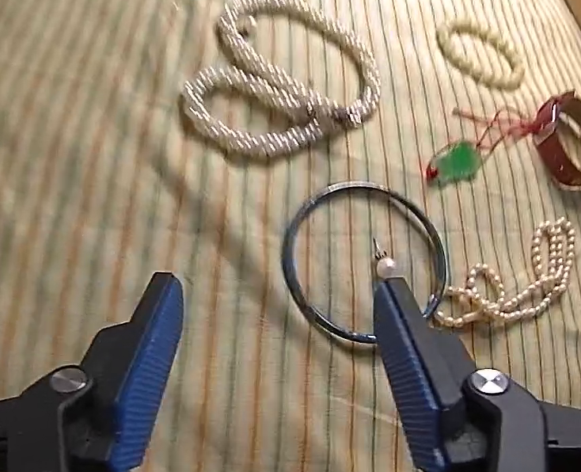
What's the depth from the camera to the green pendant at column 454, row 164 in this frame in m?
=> 0.231
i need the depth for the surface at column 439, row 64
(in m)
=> 0.260
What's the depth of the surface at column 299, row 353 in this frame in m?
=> 0.183
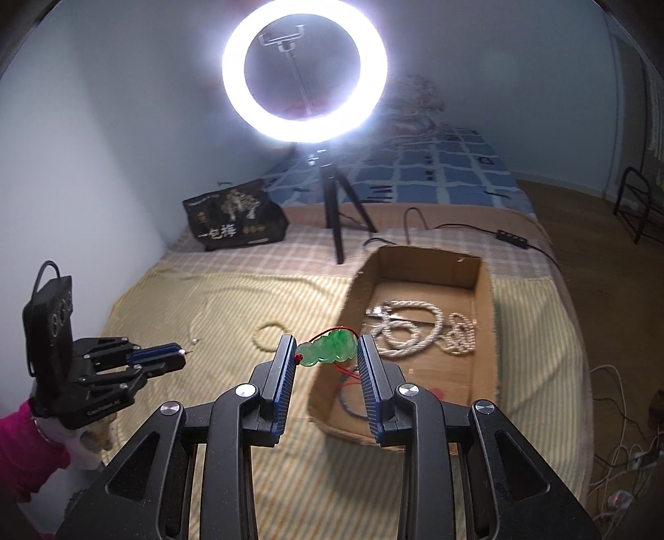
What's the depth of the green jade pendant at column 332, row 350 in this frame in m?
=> 0.122
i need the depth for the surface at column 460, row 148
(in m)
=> 0.901
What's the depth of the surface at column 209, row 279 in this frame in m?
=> 0.512
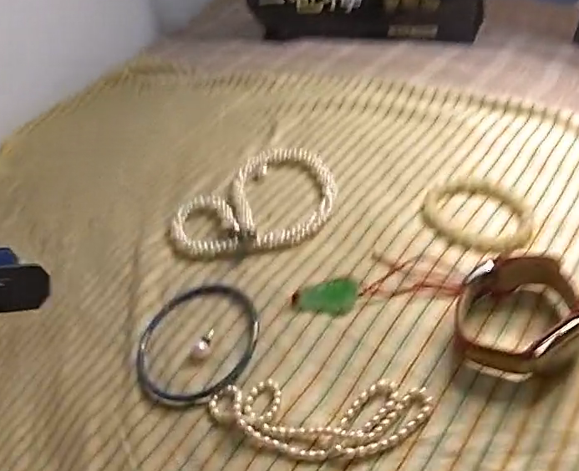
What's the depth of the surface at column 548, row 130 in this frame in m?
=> 0.313
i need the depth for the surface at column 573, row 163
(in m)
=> 0.286
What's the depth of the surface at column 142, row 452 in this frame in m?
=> 0.224
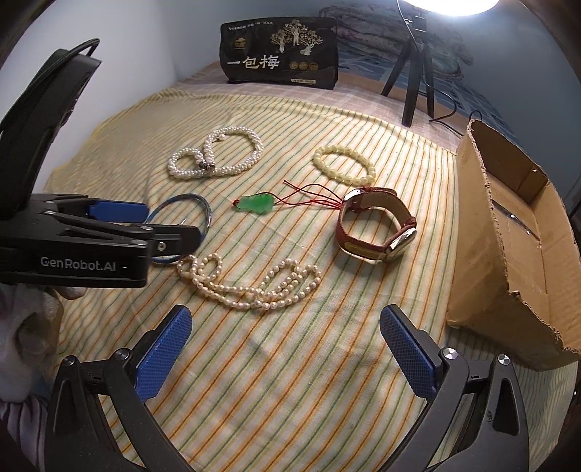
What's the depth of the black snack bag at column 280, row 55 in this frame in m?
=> 0.314
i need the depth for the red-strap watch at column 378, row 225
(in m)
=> 0.165
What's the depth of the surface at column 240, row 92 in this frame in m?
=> 0.335
